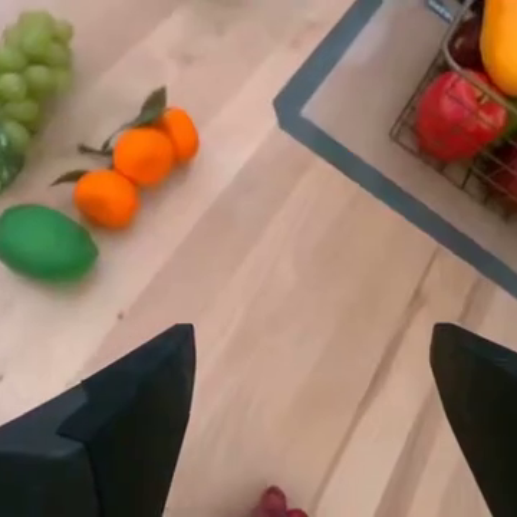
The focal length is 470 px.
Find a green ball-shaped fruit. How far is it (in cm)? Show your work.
Location: (45, 249)
Endpoints: (25, 276), (57, 212)
Span in pixels = sqrt((57 - 25)^2 + (276 - 212)^2) = 72 px
Physical span: about 4.5 cm
Distance = focal length * physical span / span in pixels = 470 * 4.5 / 72 = 29.4 cm
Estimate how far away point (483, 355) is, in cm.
8.4
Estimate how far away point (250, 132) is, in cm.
41.5
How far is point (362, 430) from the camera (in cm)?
35.9
